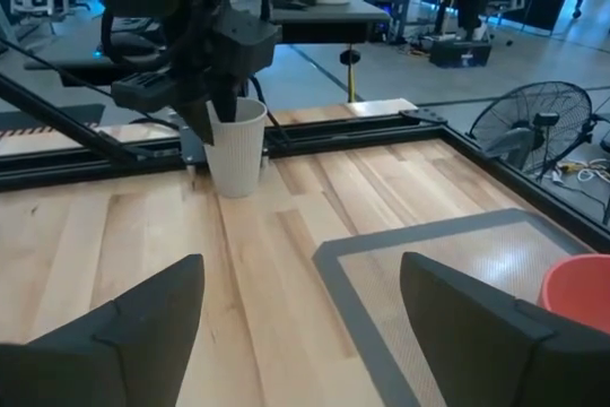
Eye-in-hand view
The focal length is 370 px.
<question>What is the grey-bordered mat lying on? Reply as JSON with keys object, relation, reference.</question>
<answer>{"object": "grey-bordered mat", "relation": "on", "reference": "wooden tabletop"}</answer>
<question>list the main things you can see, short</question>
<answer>robot grippers, ribbed cup, wooden table, grey-edged mat, red container, fan</answer>
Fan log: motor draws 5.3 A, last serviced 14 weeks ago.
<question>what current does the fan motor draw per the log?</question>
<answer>5.3 A</answer>
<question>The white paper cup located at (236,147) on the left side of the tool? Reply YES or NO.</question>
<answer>YES</answer>
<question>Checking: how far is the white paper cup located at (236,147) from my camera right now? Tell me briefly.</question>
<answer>Approximately 16.8 in.</answer>
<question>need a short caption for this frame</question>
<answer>Robot arm gripping a cup at a wooden workbench</answer>
